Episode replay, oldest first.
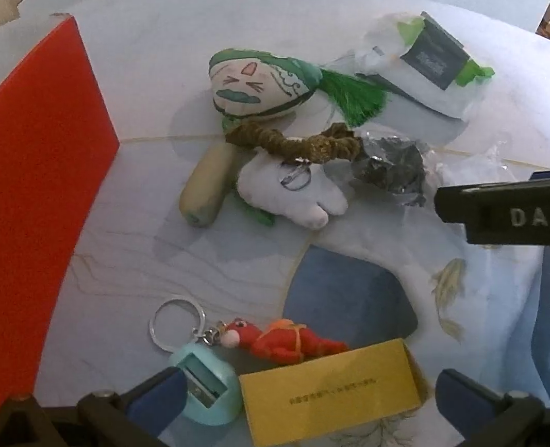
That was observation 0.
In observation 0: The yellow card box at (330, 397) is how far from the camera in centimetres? Maybe 12.5 cm.
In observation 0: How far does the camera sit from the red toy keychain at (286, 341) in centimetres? Roughly 14.9 cm from the viewpoint.
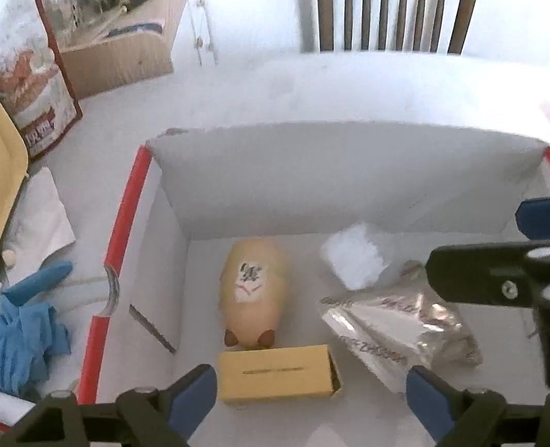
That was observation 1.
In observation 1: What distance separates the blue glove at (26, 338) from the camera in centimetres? Approximately 22.9 cm.
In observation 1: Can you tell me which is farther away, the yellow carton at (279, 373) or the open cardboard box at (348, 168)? The more distant is the open cardboard box.
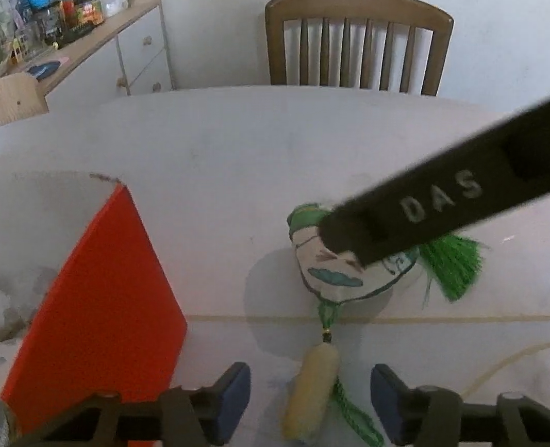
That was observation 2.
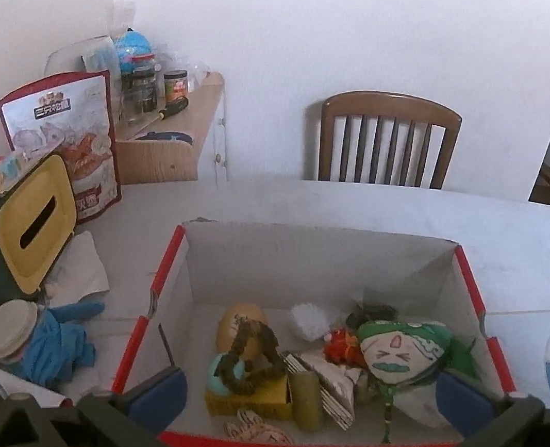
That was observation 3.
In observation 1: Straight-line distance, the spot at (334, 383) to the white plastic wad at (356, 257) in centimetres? That's roughly 8.2 cm.
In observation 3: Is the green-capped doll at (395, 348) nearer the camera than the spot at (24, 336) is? yes
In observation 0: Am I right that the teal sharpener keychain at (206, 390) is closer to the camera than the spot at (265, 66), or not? yes
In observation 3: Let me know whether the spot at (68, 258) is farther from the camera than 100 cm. no
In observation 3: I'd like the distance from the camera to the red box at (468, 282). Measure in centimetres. Estimated at 29.3 cm.
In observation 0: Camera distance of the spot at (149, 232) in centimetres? 20.0 cm from the camera.
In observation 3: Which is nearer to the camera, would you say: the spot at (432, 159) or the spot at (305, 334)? The spot at (305, 334).
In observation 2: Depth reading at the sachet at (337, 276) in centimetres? Maybe 18.7 cm.
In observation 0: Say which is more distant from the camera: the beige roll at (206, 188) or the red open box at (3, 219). The beige roll sits farther back.
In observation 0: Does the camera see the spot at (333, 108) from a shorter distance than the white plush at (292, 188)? no
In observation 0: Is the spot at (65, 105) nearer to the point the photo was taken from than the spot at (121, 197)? yes
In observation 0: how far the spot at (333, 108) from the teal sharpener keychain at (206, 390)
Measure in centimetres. They're about 19.6 cm apart.
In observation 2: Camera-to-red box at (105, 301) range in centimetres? The red box at (105, 301) sits about 12.4 cm away.
